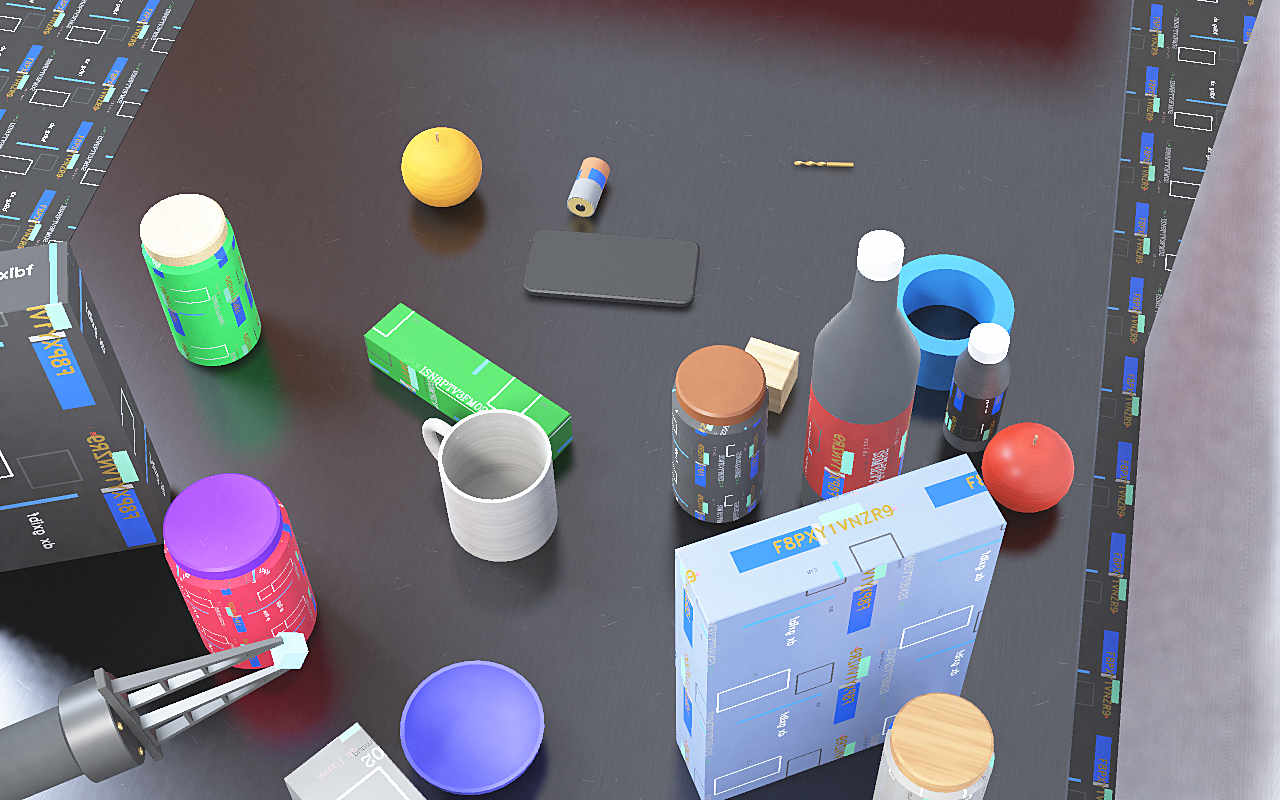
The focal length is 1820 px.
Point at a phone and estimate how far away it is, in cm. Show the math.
Location: (612, 268)
Edge pixels: (527, 261), (696, 274)
Size in pixels = sqrt((696 - 527)**2 + (274 - 261)**2) = 169 px
Actual size ~ 14.9 cm
Distance = focal length * actual size / size in pixels = 1820 * 14.9 / 169 = 160.5 cm
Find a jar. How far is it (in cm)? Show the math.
Location: (719, 433)
Edge pixels: (672, 434), (766, 434)
Size in pixels = 766 - 672 = 94 px
Actual size ~ 7.0 cm
Distance = focal length * actual size / size in pixels = 1820 * 7.0 / 94 = 135.5 cm
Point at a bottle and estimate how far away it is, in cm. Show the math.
Location: (978, 389)
Edge pixels: (952, 381), (1005, 393)
Size in pixels = sqrt((1005 - 952)**2 + (393 - 381)**2) = 54 px
Actual size ~ 4.1 cm
Distance = focal length * actual size / size in pixels = 1820 * 4.1 / 54 = 138.2 cm
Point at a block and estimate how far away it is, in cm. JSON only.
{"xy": [290, 651], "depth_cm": 117.9}
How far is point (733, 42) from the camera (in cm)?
175.9
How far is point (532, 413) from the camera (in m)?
1.46
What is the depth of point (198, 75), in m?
1.75
